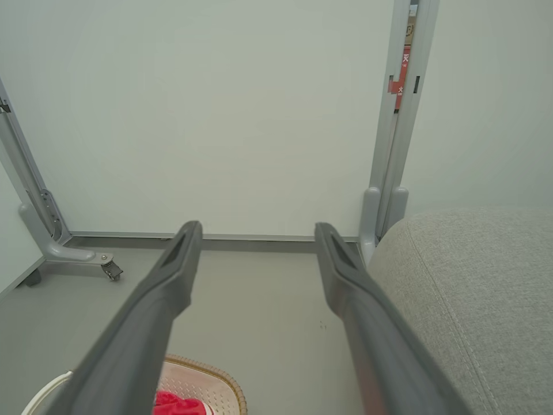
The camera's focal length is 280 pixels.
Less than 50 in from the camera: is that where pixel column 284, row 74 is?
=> Yes
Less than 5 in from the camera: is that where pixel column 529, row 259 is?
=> No
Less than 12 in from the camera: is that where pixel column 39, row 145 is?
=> No
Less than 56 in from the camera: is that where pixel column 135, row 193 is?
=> Yes
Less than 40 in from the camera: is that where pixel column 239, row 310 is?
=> Yes
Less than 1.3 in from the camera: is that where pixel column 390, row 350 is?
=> No
